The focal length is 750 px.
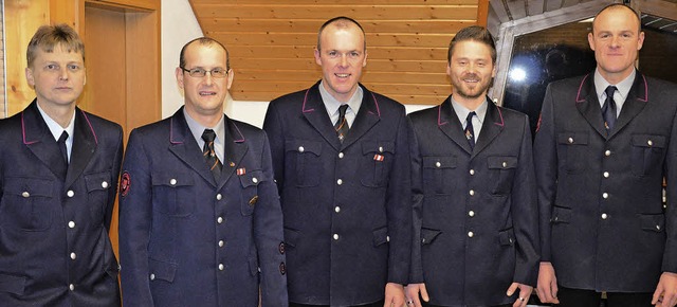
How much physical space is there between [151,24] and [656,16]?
3.63m

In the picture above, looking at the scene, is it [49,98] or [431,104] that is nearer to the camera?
[49,98]

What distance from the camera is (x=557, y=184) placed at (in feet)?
10.2

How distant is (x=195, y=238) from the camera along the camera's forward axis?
8.41 ft

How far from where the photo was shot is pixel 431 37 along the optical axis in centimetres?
544

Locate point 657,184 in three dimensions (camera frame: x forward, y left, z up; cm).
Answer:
(304, -130, -13)

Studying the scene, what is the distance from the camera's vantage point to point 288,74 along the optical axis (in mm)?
6055

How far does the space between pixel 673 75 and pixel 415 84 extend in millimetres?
1935

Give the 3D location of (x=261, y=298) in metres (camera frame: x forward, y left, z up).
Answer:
(2.70, 0.28, -0.52)

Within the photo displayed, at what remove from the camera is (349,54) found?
289 centimetres

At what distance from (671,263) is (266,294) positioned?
1.60 meters

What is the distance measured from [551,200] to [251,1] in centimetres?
302

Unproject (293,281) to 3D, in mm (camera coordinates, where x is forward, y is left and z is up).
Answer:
(2928, 176, -499)

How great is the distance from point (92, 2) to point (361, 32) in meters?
2.13

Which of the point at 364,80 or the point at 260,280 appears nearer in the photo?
the point at 260,280

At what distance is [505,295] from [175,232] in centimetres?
132

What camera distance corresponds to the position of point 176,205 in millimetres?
2555

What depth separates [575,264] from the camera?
3.07 metres

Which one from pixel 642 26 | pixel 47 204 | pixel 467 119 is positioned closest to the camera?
pixel 47 204

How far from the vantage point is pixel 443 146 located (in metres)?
2.97

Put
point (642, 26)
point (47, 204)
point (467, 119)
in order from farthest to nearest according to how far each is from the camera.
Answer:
point (642, 26)
point (467, 119)
point (47, 204)

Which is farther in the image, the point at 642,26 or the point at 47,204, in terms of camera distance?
the point at 642,26

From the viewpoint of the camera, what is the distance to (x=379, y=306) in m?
2.99
